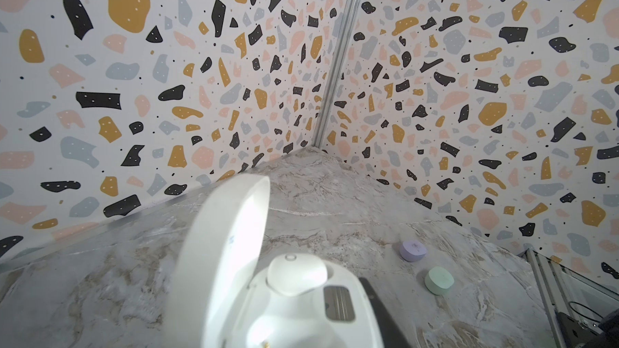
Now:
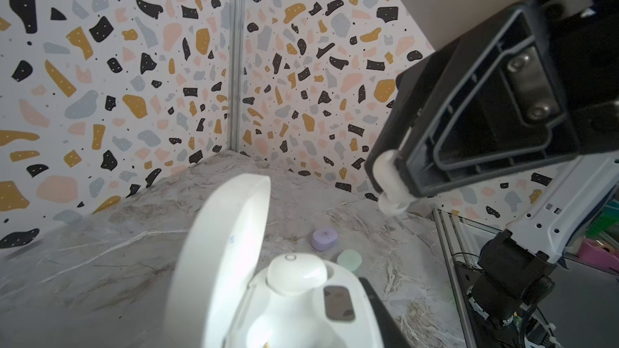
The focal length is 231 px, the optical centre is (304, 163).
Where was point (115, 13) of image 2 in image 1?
[266, 22]
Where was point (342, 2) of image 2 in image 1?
[460, 19]
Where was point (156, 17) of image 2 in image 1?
[290, 25]
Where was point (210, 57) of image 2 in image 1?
[318, 61]
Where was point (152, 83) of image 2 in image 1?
[275, 80]
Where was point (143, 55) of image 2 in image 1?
[275, 57]
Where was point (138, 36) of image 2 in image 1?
[275, 41]
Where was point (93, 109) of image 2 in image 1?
[235, 97]
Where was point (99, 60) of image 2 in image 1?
[248, 59]
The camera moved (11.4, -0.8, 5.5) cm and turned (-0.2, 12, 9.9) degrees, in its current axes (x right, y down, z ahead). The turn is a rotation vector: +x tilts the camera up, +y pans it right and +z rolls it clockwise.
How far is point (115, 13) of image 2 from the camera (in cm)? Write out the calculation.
Match in image 1: (266, 22)
Lens distortion: small, but non-square pixels can throw off triangulation
Depth: about 44.0 cm
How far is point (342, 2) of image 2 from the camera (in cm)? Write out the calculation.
Match in image 1: (460, 19)
Lens distortion: small, but non-square pixels can throw off triangulation
Depth: about 64.6 cm
